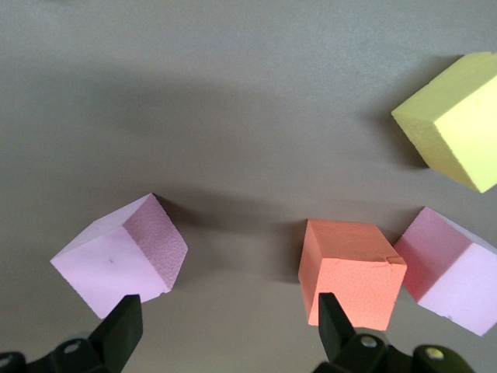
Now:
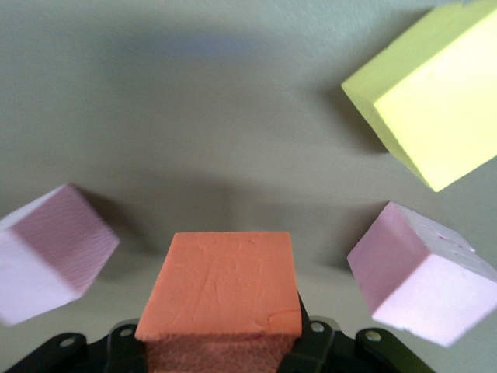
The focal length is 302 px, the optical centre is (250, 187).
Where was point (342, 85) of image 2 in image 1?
[393, 112]
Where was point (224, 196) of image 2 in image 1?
[288, 204]
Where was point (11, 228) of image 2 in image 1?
[122, 225]
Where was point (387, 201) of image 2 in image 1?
[422, 207]
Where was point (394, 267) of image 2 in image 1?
[441, 260]
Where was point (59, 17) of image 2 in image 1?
[171, 57]
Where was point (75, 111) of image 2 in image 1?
[170, 131]
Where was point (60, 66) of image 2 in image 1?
[165, 94]
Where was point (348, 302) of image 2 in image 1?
hidden
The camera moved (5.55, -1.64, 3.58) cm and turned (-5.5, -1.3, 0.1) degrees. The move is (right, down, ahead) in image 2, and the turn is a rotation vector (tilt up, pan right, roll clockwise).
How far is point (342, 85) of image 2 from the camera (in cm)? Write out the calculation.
In image 1: (393, 112)
Lens distortion: small
Without the rotation = (393, 112) rotated by (5.5, 1.3, -0.1) degrees = (406, 79)
Shift in x = 406 - 342 = 64 px
Pixels from centre = 406 - 250 = 156 px
Depth = (focal length * move right - pixels from centre * move ahead) / shift = (302 * 5.55 - 156 * 3.58) / 64 = (1676.1 - 558.48) / 64 = 1117.62 / 64 = 17.5 cm
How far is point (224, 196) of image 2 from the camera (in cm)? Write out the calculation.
In image 1: (288, 204)
Lens distortion: small
Without the rotation = (288, 204) rotated by (5.5, 1.3, -0.1) degrees = (295, 175)
Shift in x = 295 - 224 = 71 px
Pixels from centre = 295 - 250 = 45 px
Depth = (focal length * move right - pixels from centre * move ahead) / shift = (302 * 5.55 - 45 * 3.58) / 71 = (1676.1 - 161.1) / 71 = 1515 / 71 = 21.3 cm
